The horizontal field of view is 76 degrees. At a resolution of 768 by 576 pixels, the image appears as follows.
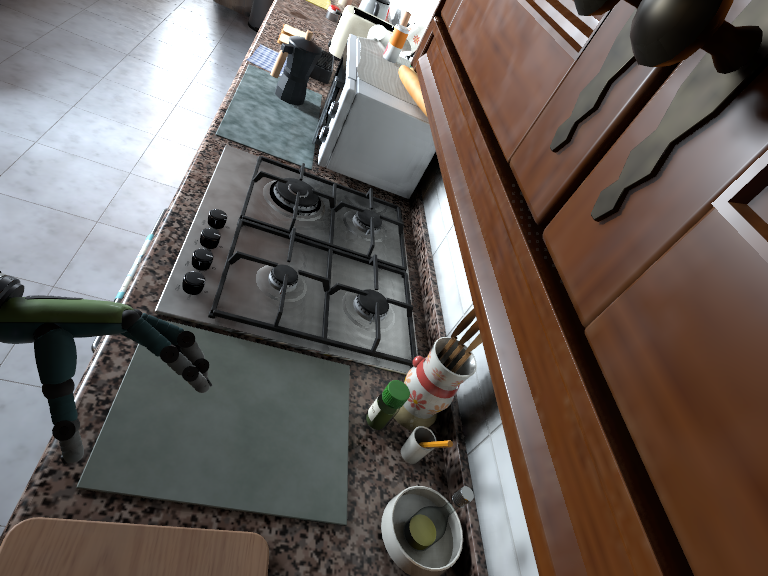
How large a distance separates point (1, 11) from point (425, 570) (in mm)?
3810

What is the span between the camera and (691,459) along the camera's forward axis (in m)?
0.121

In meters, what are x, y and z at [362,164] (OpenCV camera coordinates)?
(-0.060, -0.345, 1.364)

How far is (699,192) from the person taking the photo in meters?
0.140

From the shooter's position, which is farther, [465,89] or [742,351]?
[465,89]

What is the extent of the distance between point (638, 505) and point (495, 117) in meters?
0.220

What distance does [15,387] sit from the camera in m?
1.500

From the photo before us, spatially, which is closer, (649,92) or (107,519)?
(649,92)

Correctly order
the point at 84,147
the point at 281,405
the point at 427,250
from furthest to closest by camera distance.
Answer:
the point at 84,147 → the point at 427,250 → the point at 281,405

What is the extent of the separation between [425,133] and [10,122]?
2133 mm

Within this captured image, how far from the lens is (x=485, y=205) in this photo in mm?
266

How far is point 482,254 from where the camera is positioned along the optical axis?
0.820 feet

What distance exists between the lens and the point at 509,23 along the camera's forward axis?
30.3cm

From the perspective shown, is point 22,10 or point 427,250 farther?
point 22,10

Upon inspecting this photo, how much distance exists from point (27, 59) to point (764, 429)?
352.7cm

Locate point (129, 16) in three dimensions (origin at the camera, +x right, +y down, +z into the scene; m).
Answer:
(-1.853, -1.976, 3.556)

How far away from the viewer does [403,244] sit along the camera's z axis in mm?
1246

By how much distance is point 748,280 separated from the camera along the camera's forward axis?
0.394 ft

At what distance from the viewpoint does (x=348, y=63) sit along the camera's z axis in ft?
4.457

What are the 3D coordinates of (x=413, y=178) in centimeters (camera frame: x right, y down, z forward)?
(8.5, -31.4, 140.1)

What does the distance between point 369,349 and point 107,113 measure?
98.11 inches

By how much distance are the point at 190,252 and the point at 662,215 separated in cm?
91.4

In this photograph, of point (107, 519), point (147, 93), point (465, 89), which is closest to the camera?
point (465, 89)
